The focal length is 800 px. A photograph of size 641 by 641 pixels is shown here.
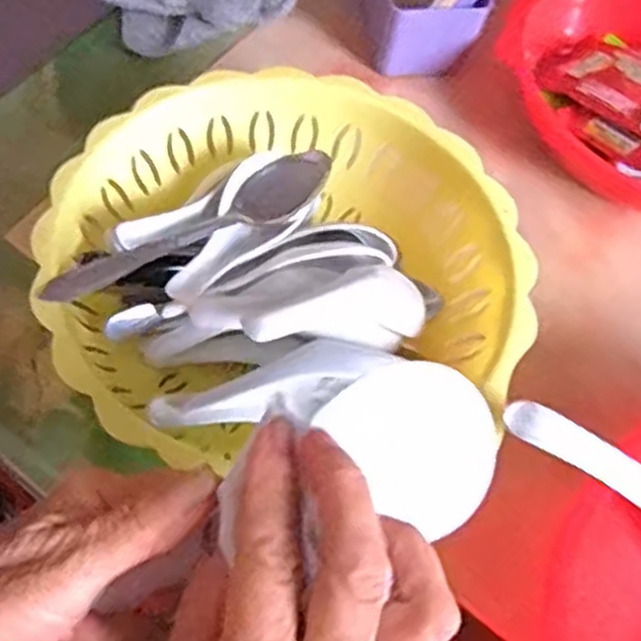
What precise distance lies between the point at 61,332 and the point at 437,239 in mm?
223

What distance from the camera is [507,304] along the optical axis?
420mm

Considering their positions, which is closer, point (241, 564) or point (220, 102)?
point (241, 564)

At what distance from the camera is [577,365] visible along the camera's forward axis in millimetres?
472

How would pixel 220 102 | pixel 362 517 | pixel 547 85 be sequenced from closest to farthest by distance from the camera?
pixel 362 517 < pixel 220 102 < pixel 547 85

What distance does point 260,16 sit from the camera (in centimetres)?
56.9

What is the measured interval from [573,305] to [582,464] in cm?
15.2

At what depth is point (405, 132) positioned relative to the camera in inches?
18.76

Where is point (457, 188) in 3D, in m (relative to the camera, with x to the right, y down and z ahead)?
(0.075, -0.075, 0.466)

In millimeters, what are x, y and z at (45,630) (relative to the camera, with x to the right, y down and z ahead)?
(-88, 99, 252)

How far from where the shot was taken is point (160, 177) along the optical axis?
0.468 m

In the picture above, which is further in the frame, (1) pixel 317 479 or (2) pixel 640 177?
(2) pixel 640 177

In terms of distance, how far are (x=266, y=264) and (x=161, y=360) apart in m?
0.076

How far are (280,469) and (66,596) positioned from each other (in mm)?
80

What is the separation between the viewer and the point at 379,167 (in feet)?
1.600

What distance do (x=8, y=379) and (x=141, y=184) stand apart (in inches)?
5.37

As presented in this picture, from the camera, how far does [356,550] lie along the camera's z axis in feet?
0.793

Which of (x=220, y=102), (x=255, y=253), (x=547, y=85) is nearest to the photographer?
(x=255, y=253)

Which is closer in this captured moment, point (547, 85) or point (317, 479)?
point (317, 479)

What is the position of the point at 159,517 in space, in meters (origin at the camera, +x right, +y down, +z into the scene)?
(-0.054, 0.065, 0.265)

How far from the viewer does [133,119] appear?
1.454 feet

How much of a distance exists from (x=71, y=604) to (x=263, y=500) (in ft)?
0.231

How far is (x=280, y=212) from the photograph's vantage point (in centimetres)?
44.4
